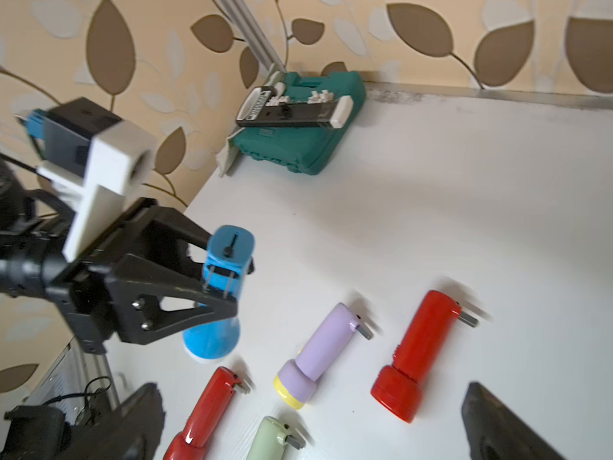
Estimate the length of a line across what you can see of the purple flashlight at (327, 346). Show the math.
True span ≈ 12.1 cm
Edge pixels: (280, 395), (358, 316)
Span in the image = √((358 − 280)² + (395 − 316)²) = 111 px
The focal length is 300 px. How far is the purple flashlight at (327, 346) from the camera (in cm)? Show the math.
Depth = focal length × true span ÷ span in the image = 300 × 12.1 ÷ 111 = 32.7 cm
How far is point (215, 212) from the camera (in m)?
0.640
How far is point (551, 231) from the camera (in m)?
0.310
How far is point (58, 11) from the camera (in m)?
0.487
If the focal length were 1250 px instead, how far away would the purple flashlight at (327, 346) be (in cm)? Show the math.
Depth = focal length × true span ÷ span in the image = 1250 × 12.1 ÷ 111 = 136.3 cm
